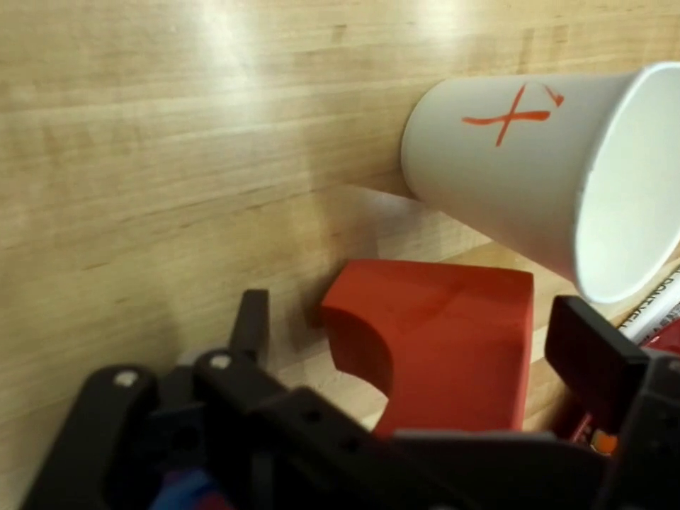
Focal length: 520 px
Prompt: Which one is deeper in the image, pixel [281, 204] or the cup at [513, 156]?
Response: pixel [281, 204]

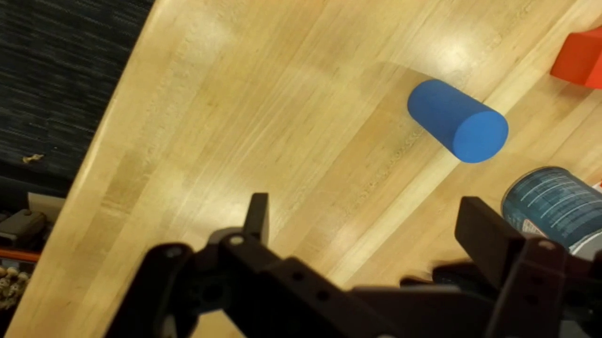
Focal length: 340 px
Prompt: Which one is deeper in the image, pixel [80, 54] or pixel [480, 92]?
Response: pixel [80, 54]

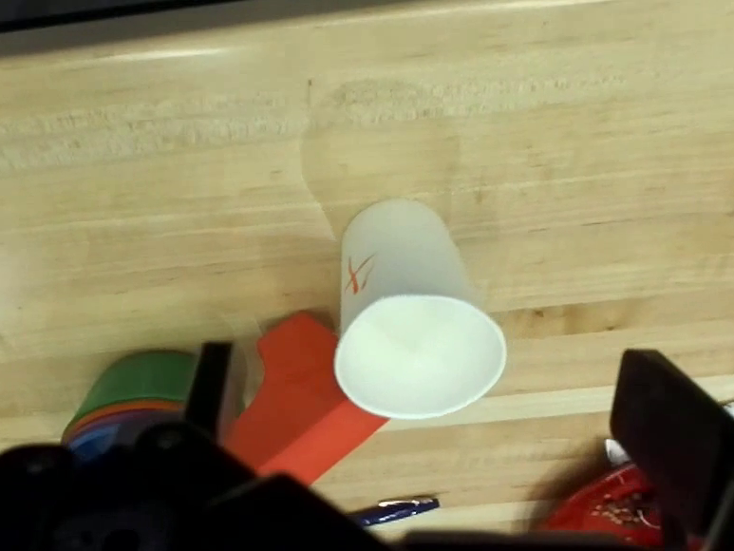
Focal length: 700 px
Prompt: Which one is deeper in the image, pixel [612, 544] or the white paper cup at [397, 251]?
Response: the white paper cup at [397, 251]

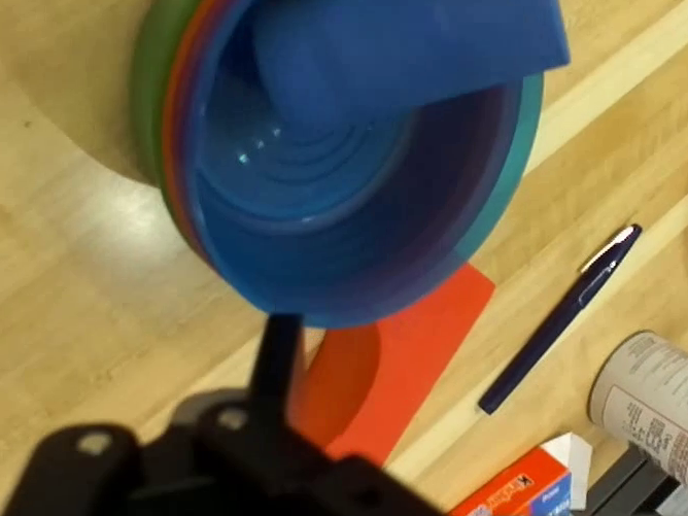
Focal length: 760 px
Prompt: Which one is deeper in the image, the blue block at [427, 25] or the pen at [562, 317]?
Response: the pen

